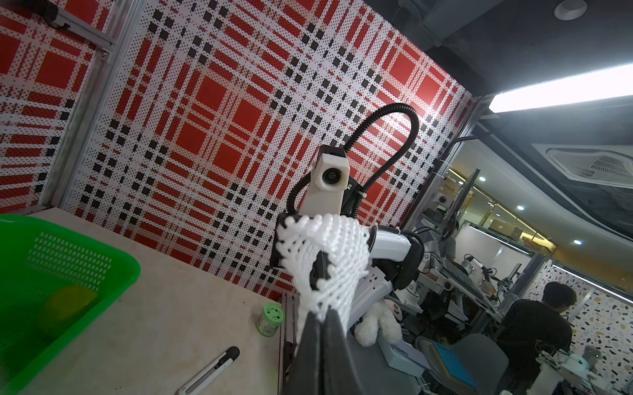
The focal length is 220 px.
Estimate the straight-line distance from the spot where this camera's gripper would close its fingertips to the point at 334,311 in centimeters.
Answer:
1.0

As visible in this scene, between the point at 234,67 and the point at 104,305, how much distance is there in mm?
604

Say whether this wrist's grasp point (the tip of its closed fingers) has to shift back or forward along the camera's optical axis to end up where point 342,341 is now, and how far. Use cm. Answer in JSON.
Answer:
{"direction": "back", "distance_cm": 2.1}

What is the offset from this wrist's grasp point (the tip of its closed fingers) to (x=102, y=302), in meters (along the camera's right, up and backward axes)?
(-0.365, -0.119, -0.277)

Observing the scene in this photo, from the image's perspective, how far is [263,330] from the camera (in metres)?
0.614

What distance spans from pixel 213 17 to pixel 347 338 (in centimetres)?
104.1

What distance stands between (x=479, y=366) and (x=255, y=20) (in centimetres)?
184.6

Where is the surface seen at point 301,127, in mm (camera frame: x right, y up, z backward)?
(-59, 205, -715)

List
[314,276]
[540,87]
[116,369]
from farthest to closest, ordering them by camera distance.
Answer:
[540,87]
[116,369]
[314,276]

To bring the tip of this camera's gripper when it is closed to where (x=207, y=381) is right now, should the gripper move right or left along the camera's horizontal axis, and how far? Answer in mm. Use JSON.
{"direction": "left", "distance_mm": 220}

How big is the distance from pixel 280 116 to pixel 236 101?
134 mm

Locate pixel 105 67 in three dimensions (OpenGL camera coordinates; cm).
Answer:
(-56.7, 31.6, -58.7)

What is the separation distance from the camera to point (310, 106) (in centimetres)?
70.6

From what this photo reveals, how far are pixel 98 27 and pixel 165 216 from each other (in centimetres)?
48.1

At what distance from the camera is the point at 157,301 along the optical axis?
21.06 inches

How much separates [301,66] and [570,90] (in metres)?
0.667

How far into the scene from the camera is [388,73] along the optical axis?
0.723 meters

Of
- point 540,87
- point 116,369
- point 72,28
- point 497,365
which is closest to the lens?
point 116,369

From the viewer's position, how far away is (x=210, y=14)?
0.616 m

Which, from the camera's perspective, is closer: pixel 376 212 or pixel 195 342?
pixel 195 342

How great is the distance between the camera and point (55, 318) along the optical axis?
0.365 metres

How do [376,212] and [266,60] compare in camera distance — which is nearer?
[266,60]

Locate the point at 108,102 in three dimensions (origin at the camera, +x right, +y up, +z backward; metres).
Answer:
(-0.595, 0.244, -0.623)

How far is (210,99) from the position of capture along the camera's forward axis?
65.9 centimetres

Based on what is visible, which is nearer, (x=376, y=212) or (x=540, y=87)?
(x=540, y=87)

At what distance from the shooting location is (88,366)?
1.216 ft

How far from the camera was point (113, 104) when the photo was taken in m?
0.627
